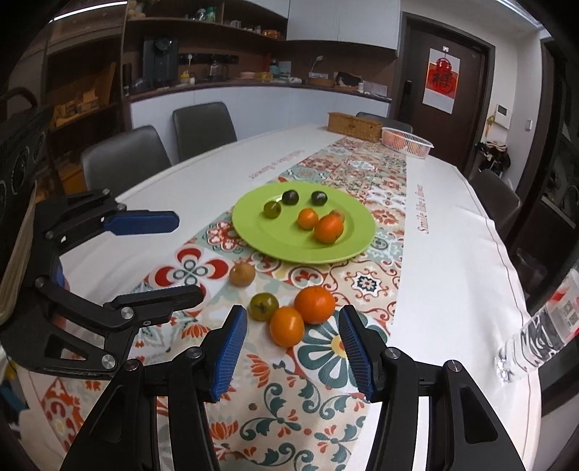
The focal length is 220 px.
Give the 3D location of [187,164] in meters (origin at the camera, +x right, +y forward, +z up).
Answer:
(-0.293, 0.541, 0.236)

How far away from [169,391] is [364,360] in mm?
73

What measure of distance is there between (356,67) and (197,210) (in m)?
2.19

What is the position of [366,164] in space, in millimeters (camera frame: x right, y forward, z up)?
(222, 618, 257)

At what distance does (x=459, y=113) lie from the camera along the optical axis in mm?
1467

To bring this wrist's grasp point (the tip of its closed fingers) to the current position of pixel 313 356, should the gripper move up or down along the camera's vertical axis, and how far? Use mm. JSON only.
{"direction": "down", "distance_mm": 63}

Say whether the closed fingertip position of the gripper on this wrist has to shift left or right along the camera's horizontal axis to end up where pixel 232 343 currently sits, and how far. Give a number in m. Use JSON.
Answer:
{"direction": "left", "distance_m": 0.029}

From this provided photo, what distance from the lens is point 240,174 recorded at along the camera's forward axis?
1.621 feet

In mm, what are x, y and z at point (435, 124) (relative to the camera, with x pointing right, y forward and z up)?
(1466, 1675, 1287)

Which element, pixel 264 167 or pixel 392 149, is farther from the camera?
pixel 392 149

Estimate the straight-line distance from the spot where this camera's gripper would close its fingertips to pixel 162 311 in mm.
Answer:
76

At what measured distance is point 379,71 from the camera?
4.867ft

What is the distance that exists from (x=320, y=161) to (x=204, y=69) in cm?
149.0

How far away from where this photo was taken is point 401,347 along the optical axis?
0.20 metres

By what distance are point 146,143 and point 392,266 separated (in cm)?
96.3

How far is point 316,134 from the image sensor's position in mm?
902

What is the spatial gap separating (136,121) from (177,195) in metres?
0.72

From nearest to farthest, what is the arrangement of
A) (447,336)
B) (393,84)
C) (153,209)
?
1. (447,336)
2. (153,209)
3. (393,84)

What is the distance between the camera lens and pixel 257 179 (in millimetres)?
474

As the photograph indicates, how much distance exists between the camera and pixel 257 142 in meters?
0.72

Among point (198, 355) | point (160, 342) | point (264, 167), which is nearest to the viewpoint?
point (198, 355)

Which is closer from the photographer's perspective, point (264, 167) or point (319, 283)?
point (319, 283)

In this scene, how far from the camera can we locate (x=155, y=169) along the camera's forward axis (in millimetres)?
751

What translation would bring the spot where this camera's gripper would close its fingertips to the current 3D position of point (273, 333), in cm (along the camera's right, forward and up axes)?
(-1.9, 5.9, -3.8)

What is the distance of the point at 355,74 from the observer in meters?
1.60

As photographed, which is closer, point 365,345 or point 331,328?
point 365,345

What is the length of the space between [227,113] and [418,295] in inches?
51.13
